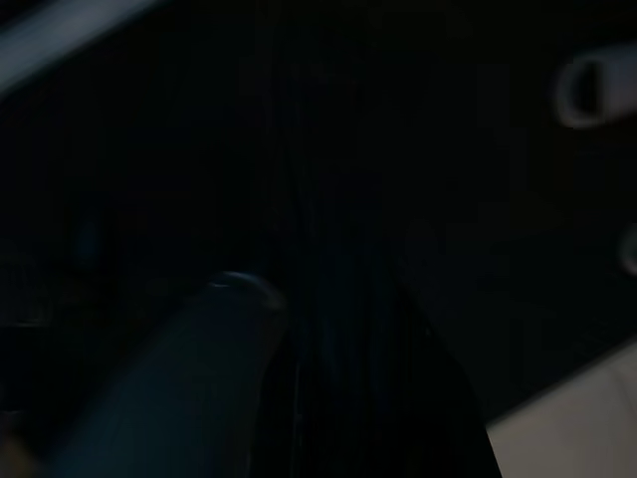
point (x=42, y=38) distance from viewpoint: 0.560 m
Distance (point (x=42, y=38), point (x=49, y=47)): 0.014 m
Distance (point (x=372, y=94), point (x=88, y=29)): 0.417 m
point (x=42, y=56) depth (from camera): 0.562 m
